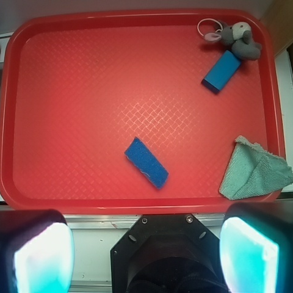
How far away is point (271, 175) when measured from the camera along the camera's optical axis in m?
0.28

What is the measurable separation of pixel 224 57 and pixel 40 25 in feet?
1.01

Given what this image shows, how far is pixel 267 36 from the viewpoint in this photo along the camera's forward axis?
0.32 meters

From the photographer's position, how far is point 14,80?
0.32 meters

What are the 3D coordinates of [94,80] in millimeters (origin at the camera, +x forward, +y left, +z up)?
(320, 84, 106)

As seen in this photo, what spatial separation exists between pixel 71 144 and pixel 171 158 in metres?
0.16

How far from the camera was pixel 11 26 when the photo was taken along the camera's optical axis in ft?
1.08

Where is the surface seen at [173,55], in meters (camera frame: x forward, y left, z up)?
(0.326, -0.043, 0.147)

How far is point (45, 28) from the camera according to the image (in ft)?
1.07

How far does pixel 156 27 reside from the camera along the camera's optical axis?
1.087 ft

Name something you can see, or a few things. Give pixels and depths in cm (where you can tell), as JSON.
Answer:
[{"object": "small grey stuffed mouse", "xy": [237, 39], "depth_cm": 30.9}, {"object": "smooth blue block", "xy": [221, 71], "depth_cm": 31.6}, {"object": "blue cloth", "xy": [254, 171]}, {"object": "red tray", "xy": [137, 18], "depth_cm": 32.1}, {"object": "deep blue sponge", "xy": [146, 162], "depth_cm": 29.3}]

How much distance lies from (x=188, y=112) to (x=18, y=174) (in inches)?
11.19

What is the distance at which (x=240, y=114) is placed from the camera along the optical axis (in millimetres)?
318

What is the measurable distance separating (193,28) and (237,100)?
0.14 metres

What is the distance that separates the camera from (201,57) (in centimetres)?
32.7
